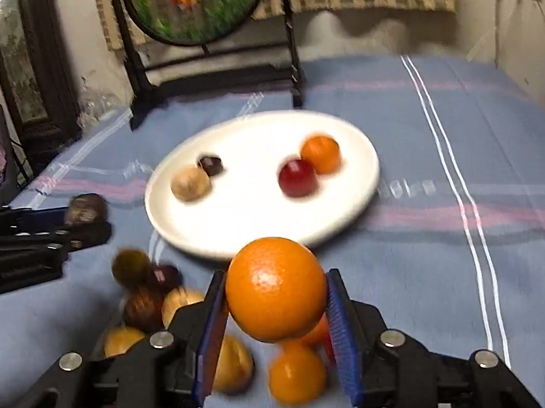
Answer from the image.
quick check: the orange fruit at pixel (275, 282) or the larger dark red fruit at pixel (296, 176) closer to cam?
the orange fruit
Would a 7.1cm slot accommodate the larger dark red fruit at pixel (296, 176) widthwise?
yep
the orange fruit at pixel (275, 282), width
roughly 3.4cm
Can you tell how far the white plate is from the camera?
roughly 33.7cm
